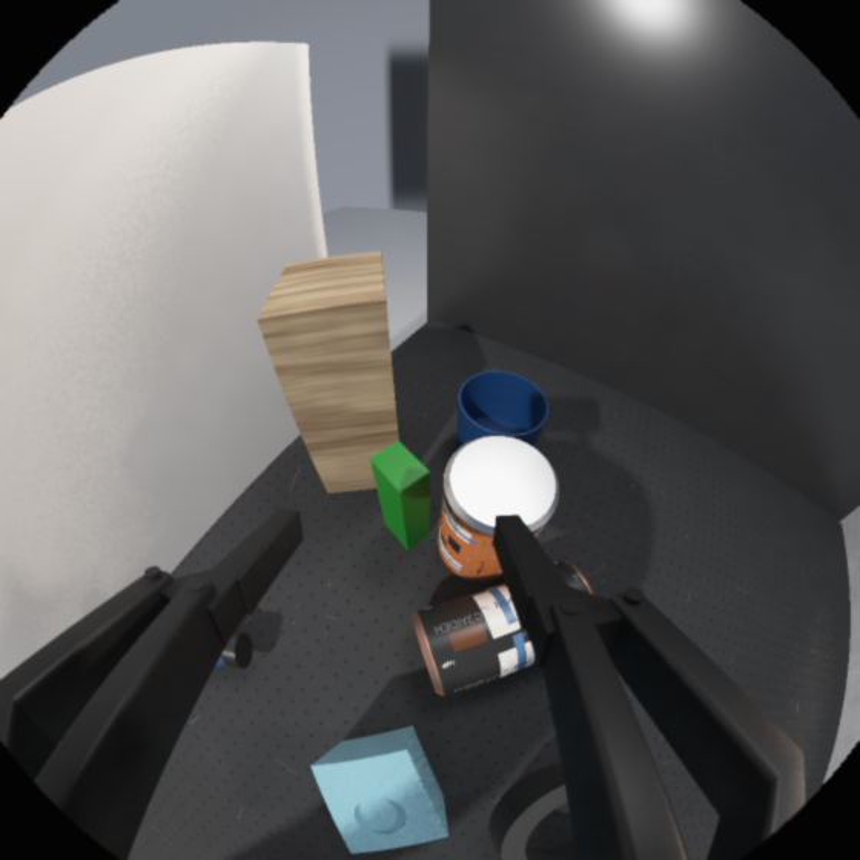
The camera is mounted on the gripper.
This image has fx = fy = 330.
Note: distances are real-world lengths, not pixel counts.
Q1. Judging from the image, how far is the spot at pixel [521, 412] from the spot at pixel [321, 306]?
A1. 25.0 centimetres

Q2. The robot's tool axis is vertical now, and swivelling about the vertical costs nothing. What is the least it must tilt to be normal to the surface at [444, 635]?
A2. 15 degrees

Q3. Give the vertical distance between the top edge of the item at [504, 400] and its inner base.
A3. 6.4 centimetres

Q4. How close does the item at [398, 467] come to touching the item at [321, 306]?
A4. 2.7 centimetres

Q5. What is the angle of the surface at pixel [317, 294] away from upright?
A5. 90 degrees

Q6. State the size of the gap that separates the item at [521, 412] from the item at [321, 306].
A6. 5.9 centimetres

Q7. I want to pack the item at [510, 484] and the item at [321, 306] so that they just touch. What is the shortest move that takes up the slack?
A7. 5.6 centimetres

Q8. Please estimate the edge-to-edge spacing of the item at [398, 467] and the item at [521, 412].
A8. 7.8 centimetres

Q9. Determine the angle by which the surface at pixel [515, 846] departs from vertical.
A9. 90 degrees

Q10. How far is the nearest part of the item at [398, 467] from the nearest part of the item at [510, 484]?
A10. 0.9 centimetres

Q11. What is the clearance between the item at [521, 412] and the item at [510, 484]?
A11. 3.6 centimetres

